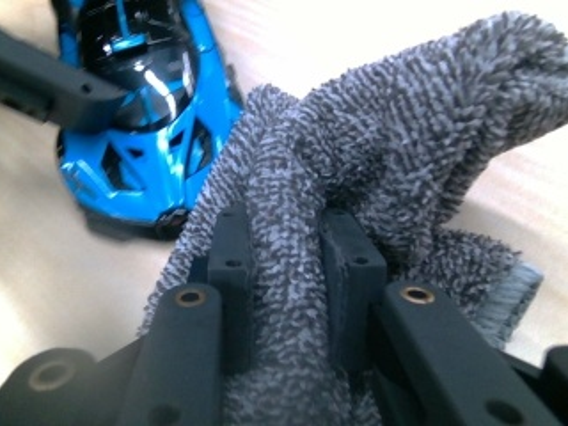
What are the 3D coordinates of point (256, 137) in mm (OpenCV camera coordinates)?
(-7, -20, 101)

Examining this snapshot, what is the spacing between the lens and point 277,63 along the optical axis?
6.69 inches

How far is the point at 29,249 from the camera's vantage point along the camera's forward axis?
0.134m

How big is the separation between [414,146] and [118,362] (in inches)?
2.62

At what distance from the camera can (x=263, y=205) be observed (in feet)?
0.269

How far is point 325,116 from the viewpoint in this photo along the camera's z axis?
0.083m

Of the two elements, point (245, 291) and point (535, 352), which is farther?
point (535, 352)

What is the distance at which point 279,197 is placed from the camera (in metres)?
0.081

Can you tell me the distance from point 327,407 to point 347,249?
0.027 meters

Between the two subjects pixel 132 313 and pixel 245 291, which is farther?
pixel 132 313

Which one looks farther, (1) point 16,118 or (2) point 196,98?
(1) point 16,118

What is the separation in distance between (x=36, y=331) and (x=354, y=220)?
11.0 centimetres

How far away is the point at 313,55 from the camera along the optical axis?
171 mm

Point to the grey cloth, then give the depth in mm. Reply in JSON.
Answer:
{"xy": [366, 151], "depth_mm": 81}

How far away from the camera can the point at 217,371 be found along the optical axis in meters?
0.051

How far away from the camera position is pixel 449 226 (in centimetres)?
13.1

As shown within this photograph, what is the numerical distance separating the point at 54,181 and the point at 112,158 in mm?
41

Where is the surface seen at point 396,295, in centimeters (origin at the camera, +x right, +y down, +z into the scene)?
(1.9, 1.4, 6.7)
